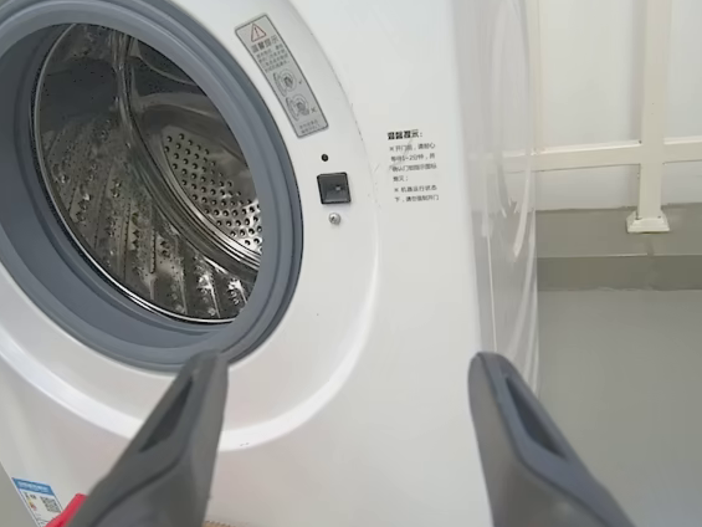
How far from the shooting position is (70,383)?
1.964 ft

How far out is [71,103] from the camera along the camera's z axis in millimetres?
639

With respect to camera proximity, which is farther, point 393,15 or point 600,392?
point 600,392

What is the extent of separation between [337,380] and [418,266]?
0.410 ft

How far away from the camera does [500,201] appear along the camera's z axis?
1.596 ft

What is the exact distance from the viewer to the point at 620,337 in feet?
3.260

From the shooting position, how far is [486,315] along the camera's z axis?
426 mm

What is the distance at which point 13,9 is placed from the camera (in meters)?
0.435

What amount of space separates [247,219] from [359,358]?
0.410 meters

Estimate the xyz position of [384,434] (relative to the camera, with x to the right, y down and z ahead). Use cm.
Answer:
(2.5, 13.3, 47.6)

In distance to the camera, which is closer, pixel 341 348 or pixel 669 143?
pixel 341 348

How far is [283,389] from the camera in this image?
511 millimetres

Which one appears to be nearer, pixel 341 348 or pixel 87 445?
pixel 341 348

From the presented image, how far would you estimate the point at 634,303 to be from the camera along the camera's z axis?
107.9 cm

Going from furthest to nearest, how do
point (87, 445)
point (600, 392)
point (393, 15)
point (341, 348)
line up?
point (600, 392)
point (87, 445)
point (341, 348)
point (393, 15)

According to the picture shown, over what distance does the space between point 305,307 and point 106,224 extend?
1.110 ft

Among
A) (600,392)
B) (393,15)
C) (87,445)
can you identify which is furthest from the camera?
(600,392)

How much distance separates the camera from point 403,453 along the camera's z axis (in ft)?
1.568

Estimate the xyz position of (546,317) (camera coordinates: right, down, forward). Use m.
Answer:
(0.339, 0.095, 1.083)

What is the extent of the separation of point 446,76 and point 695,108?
0.890m

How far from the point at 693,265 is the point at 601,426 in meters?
0.405

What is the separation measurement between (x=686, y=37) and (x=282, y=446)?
93.6cm

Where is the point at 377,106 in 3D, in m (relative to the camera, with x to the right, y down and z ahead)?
(0.015, -0.094, 0.368)
